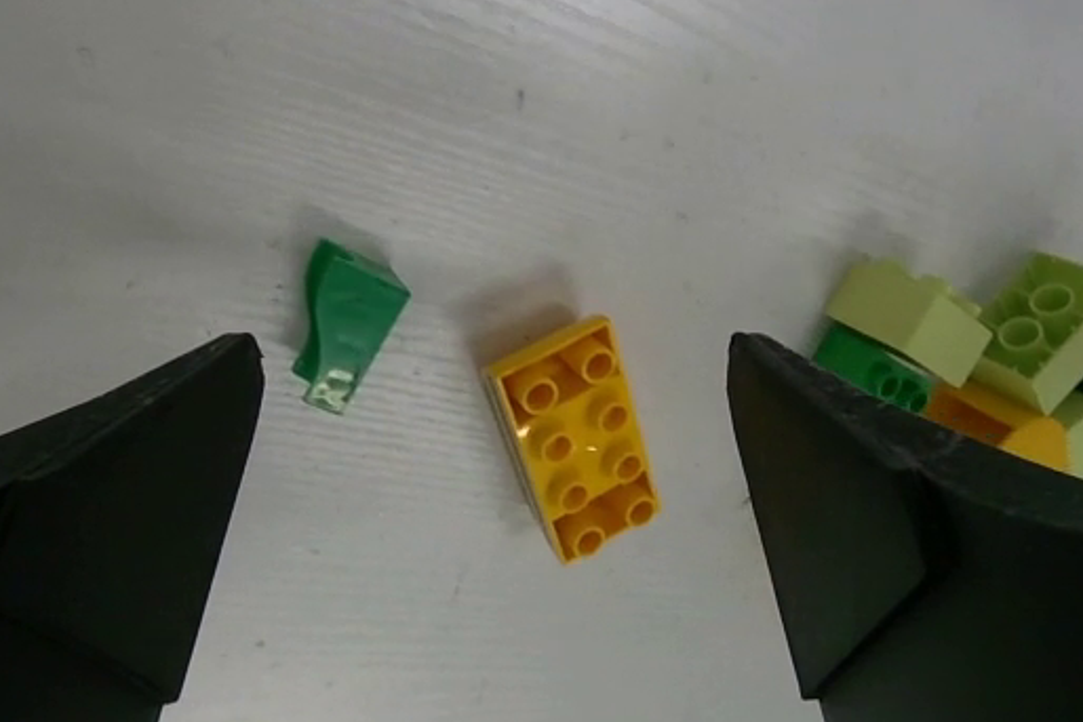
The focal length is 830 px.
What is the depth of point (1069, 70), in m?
0.263
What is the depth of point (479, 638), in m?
0.237
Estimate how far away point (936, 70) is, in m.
0.240
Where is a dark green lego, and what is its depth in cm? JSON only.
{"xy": [357, 295], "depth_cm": 17.3}
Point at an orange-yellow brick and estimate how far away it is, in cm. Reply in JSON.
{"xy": [559, 390], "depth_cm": 20.0}
